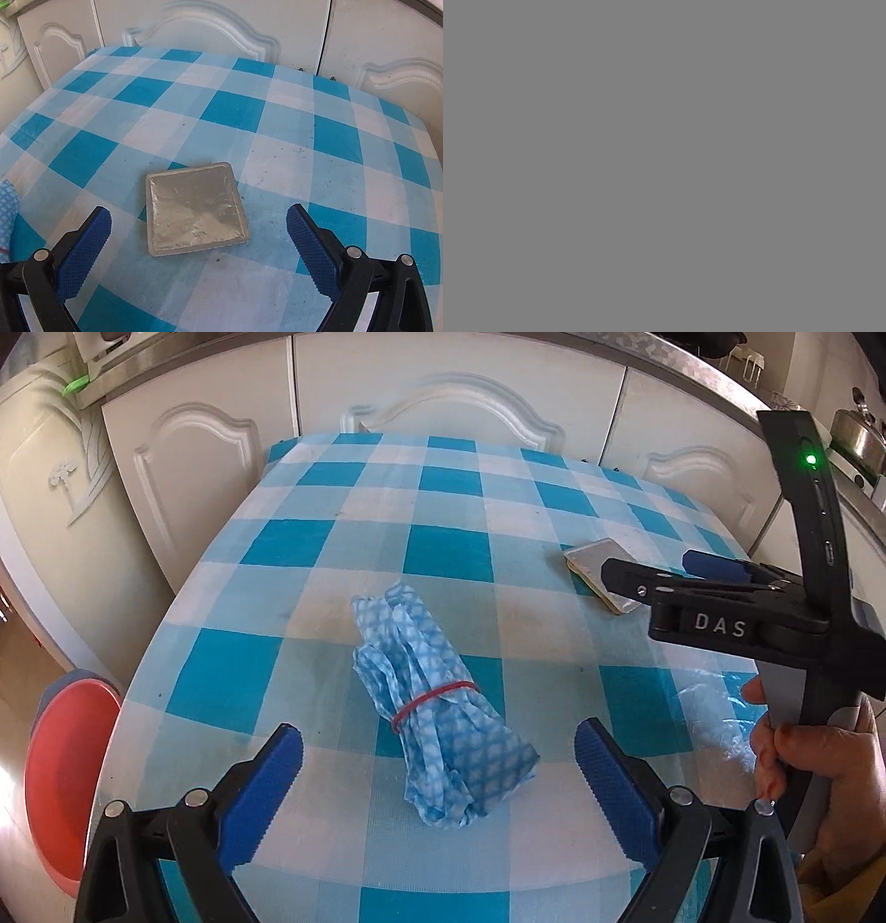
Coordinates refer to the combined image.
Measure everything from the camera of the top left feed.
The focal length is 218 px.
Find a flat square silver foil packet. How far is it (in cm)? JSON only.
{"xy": [195, 213], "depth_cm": 13.6}
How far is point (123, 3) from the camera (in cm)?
30.9
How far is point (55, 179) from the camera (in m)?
0.166
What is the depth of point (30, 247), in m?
0.120
